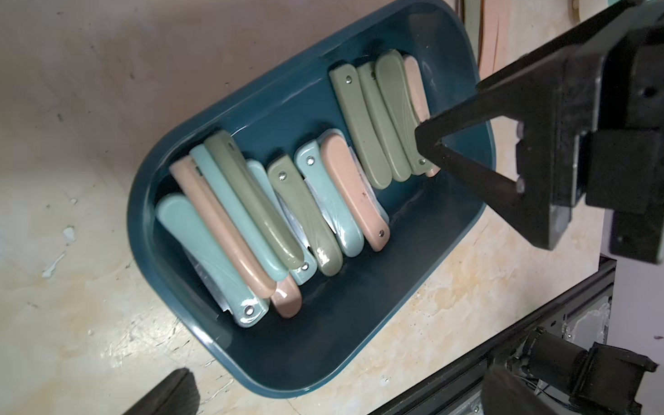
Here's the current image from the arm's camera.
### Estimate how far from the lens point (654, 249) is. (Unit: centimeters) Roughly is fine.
10 centimeters

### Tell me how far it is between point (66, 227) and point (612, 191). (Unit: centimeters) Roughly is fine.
25 centimeters

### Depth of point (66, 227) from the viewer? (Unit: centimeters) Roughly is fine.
17 centimeters

